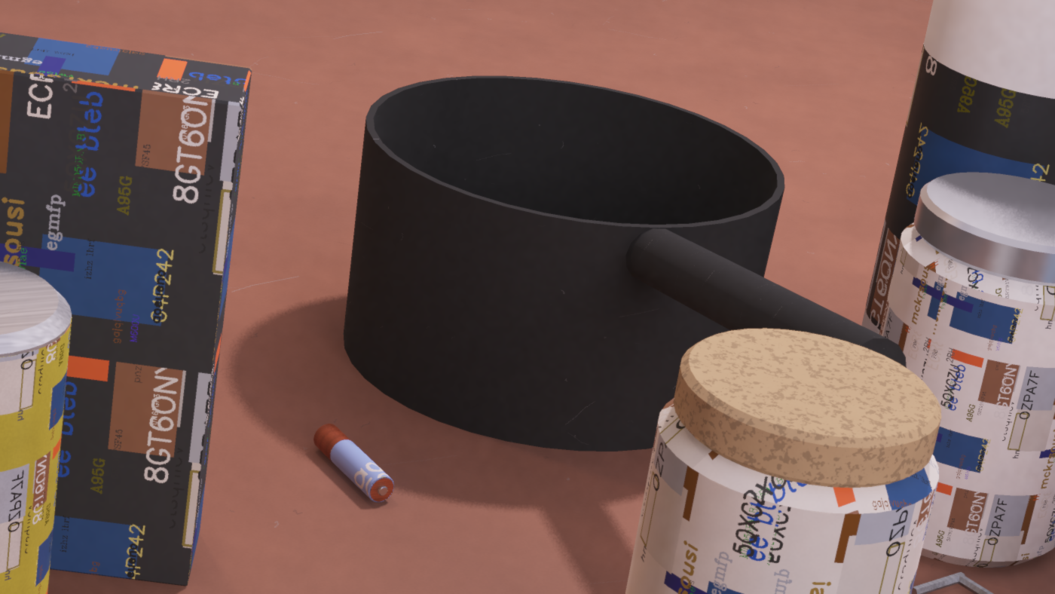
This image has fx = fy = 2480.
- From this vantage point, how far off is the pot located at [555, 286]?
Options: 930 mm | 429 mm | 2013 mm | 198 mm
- 930 mm
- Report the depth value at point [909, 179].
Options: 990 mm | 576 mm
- 990 mm
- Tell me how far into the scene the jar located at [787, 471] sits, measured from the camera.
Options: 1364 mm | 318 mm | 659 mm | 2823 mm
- 659 mm
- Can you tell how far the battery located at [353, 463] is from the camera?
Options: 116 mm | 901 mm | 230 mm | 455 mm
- 901 mm
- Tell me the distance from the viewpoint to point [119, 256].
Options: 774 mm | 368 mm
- 774 mm
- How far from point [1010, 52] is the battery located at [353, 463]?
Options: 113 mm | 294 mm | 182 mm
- 294 mm
